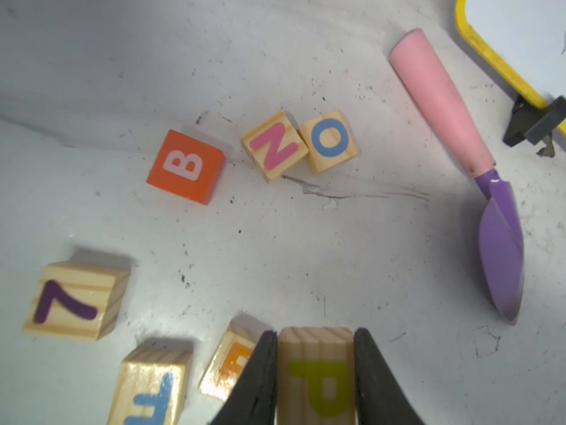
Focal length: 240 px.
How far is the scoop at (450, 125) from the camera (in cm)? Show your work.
Real span ≈ 18.9 cm
Opposite edges: (410, 31), (522, 291)
Apparent span = √((522 - 410)² + (291 - 31)²) = 283 px
Depth = focal length · real span / apparent span = 240 · 18.9 / 283 = 16.0 cm
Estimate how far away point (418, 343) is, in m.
0.164
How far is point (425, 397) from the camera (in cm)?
16.1
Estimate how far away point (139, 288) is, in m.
0.128
